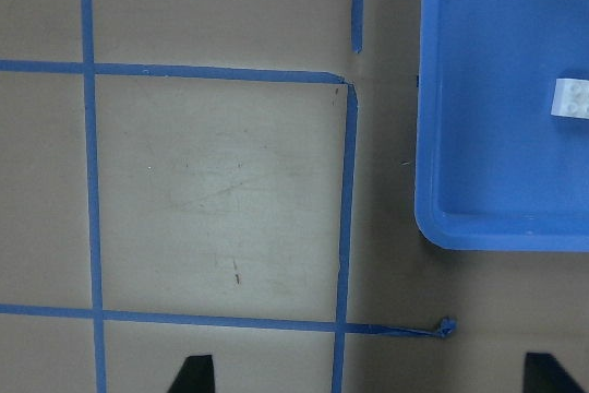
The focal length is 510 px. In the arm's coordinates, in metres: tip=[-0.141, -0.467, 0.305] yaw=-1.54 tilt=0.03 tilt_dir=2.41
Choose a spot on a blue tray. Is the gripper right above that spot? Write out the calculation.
Blue tray: at (529, 7)
Going straight down, the gripper lands at: (355, 193)
Gap right in the picture ≈ 0.152 m
Gap up in the picture ≈ 0.162 m
Picture right, in the arm's axes = (cos(yaw), sin(yaw)) = (cos(-1.54), sin(-1.54)) = (0.031, -1.000)
Picture up, in the arm's axes = (-sin(yaw), cos(yaw)) = (1.000, 0.031)
Move = gap right × picture right + gap up × picture up = 0.152 × (0.031, -1.000) + 0.162 × (1.000, 0.031) = (0.167, -0.147) m
Goal = tip + move = (-0.141, -0.467) + (0.167, -0.147) = (0.026, -0.614) m
Length of the move = √(0.167² + (-0.147)²) = 0.222 m
Lined up (within 0.02 m)? 0.222 ≥ 0.02, so no
